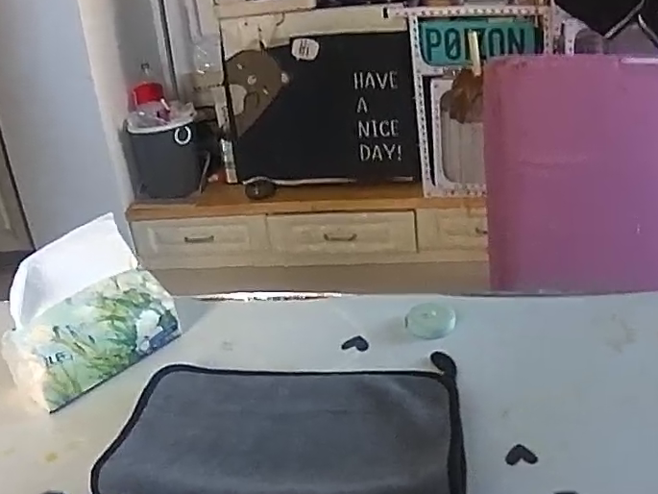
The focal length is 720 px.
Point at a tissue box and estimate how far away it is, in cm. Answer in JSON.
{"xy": [94, 333], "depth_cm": 70.5}
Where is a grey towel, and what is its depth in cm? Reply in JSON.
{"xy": [232, 446], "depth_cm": 61.6}
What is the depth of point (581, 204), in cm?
184.5
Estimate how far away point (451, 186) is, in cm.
220.6
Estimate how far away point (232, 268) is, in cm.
248.1
